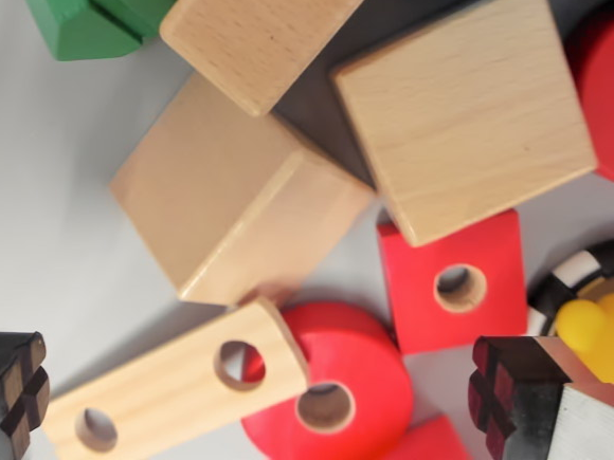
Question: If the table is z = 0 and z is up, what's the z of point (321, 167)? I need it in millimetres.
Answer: 22 mm

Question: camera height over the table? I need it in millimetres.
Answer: 138 mm

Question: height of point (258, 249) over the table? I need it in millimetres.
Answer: 22 mm

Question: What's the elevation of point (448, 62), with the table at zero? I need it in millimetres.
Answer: 21 mm

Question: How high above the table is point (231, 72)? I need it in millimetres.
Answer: 45 mm

